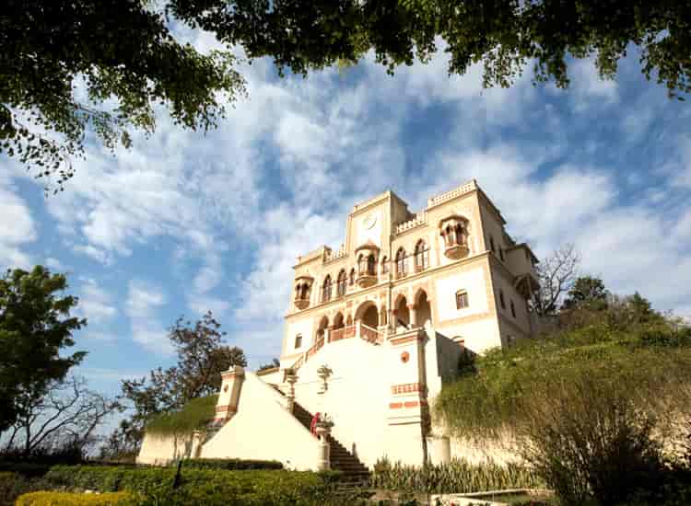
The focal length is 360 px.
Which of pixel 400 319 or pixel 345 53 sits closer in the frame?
pixel 345 53

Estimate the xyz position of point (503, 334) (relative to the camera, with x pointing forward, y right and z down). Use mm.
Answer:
(17266, 7568, 3905)

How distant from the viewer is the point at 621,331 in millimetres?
12891

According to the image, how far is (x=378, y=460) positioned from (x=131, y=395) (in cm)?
2148

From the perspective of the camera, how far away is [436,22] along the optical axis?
6.54 m

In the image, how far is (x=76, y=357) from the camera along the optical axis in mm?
18281

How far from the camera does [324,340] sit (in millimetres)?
17219

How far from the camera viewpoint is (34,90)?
6.54m

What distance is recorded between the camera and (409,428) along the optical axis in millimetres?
11938

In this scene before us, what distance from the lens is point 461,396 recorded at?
11.5 meters

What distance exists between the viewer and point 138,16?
635cm

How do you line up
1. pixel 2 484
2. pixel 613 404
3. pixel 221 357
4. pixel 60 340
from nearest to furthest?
1. pixel 613 404
2. pixel 2 484
3. pixel 60 340
4. pixel 221 357

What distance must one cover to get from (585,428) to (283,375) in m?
16.2

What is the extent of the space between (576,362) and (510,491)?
165 inches

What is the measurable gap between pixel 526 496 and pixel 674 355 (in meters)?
5.48

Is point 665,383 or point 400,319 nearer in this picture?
point 665,383

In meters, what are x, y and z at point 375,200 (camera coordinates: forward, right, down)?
(26.44, 2.20, -3.89)

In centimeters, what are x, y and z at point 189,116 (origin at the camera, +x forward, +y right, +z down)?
(805, -349, -305)

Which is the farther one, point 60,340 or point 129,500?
point 60,340

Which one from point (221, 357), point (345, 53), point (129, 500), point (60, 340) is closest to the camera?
point (129, 500)

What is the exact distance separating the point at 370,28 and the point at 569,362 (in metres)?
10.6

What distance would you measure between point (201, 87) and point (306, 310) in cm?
1989

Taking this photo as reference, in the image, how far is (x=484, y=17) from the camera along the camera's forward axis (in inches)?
242
